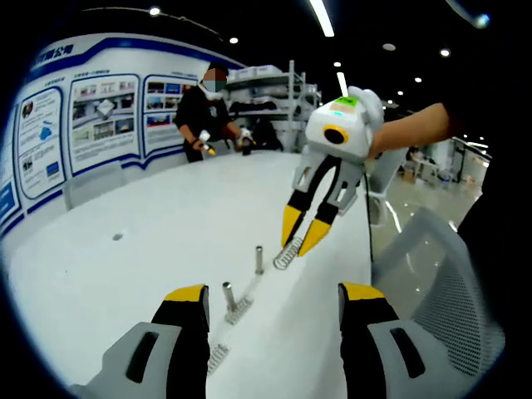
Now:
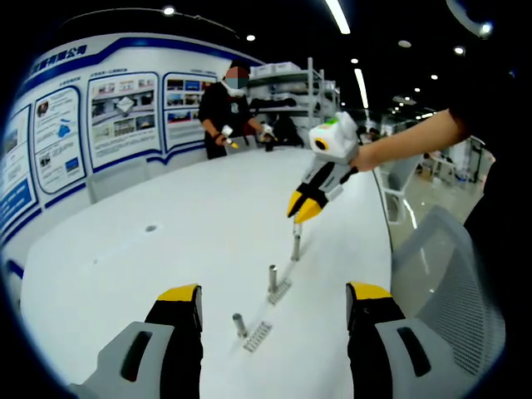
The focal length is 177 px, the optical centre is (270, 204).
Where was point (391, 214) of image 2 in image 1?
[372, 217]
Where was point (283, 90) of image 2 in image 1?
[264, 93]
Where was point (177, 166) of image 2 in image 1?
[155, 170]
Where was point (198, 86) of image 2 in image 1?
[178, 89]
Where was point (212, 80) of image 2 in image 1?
[192, 83]
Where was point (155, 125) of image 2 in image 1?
[134, 129]
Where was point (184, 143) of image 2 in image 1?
[162, 147]
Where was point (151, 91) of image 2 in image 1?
[132, 94]
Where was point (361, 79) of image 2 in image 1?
[343, 82]
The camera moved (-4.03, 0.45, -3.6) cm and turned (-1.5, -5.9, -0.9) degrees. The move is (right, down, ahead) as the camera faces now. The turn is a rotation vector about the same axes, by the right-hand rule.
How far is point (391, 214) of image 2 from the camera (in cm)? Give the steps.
Match in image 1: (372, 217)
Lens distortion: too large to triangulate
Depth by eye ≈ 101.1 cm
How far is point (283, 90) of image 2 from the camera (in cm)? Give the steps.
Match in image 1: (264, 93)
Lens distortion: too large to triangulate
Depth by eye ≈ 299.6 cm
